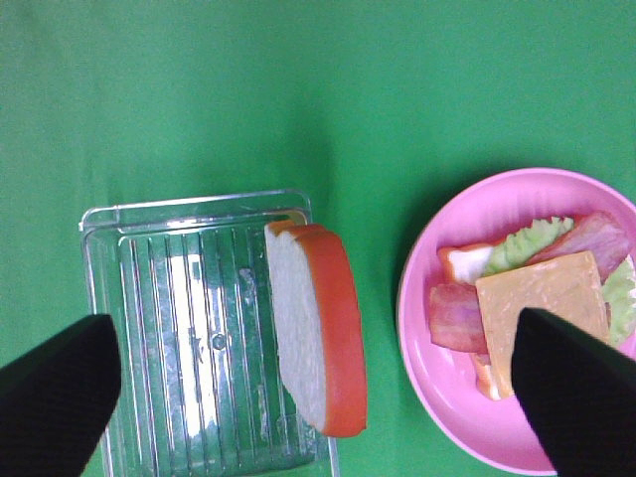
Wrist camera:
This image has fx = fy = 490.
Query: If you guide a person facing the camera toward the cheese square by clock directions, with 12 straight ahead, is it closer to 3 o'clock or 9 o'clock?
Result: 9 o'clock
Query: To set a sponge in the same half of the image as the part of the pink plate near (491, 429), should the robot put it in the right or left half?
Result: right
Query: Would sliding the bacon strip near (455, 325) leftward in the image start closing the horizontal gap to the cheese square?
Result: no
